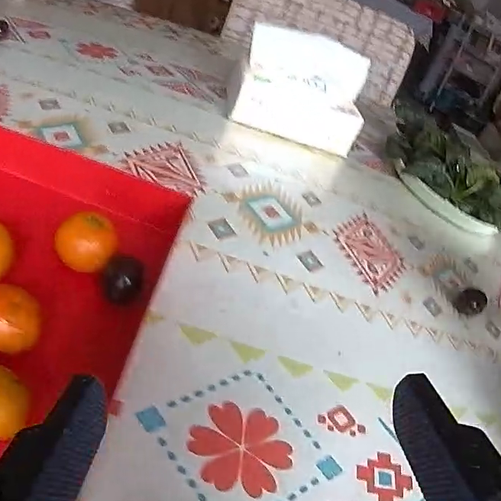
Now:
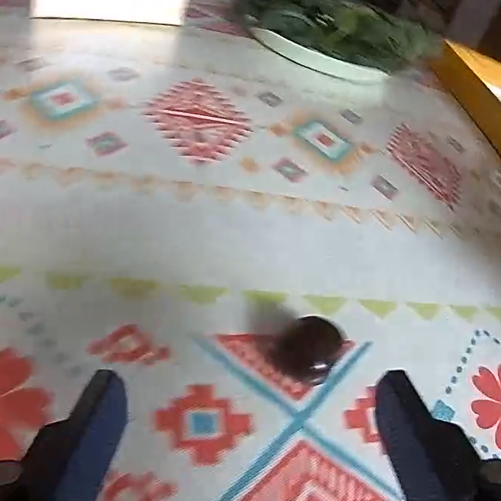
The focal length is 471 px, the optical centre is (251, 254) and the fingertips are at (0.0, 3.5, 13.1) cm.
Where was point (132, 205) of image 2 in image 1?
[335, 318]
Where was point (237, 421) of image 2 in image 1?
[404, 480]
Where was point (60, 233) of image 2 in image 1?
[288, 329]
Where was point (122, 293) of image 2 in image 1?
[334, 382]
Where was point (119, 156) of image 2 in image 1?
[321, 275]
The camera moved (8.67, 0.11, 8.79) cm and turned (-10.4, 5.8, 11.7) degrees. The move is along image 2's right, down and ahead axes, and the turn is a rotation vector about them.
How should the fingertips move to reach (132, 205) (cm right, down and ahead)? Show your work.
Match in image 1: (335, 318)
Lens distortion: small
Without the rotation = (335, 318) rotated by (10.4, -5.8, -11.7) degrees = (289, 219)
Parallax in x = 289 - 132 = 157 px
Pixels from centre = 289 - 251 = 38 px
Depth = (focal length * move right - pixels from centre * move ahead) / parallax = (471 * 8.67 - 38 * 8.79) / 157 = (4083.57 - 334.02) / 157 = 3749.55 / 157 = 23.9 cm
Right of the camera ~ -6.2 cm
Down from the camera ~ -2.5 cm
From the fingertips = (right, down, depth) - fingertips = (-6.2, -2.5, 23.9) - (0.0, 3.5, 13.1) = (-6.2, -6.0, 10.8) cm
Would closing now pinch that exact spot? no
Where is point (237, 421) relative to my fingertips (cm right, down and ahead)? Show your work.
Match in image 1: (404, 480)
Lens distortion: too large to triangulate
Depth ~ 17.4 cm
Right of the camera ~ -0.5 cm
Down from the camera ~ 6.5 cm
From the fingertips = (right, down, depth) - fingertips = (-0.5, 6.5, 17.4) - (0.0, 3.5, 13.1) = (-0.5, 3.0, 4.3) cm
Would closing now pinch that exact spot? no
